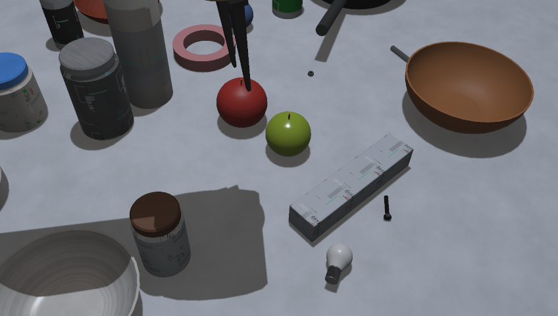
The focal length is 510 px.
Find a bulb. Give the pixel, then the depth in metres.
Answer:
(337, 261), 0.629 metres

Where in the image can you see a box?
(349,186)

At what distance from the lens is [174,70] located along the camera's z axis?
91.3 cm

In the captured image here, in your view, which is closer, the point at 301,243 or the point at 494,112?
the point at 301,243

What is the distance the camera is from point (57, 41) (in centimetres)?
92.9

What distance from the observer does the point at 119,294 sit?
0.609 meters

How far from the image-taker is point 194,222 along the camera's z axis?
0.695 metres

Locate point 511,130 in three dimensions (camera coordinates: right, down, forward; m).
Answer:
(0.381, -0.045, 0.832)

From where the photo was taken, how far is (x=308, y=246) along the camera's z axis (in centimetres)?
67.5

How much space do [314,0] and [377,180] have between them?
0.521 m

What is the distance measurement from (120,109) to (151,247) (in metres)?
0.269

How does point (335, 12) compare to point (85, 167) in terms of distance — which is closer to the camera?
point (85, 167)

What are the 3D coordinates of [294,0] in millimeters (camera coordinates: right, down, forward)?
(31, -310, 1002)

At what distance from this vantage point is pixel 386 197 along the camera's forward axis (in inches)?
28.54

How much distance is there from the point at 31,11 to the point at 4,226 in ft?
1.748

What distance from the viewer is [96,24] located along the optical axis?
1.001 metres

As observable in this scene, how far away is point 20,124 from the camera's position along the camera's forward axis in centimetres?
78.2

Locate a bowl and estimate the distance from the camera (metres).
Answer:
(467, 87), 0.889 metres

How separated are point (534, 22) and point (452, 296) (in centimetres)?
68.9

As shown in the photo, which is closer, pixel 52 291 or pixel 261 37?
pixel 52 291
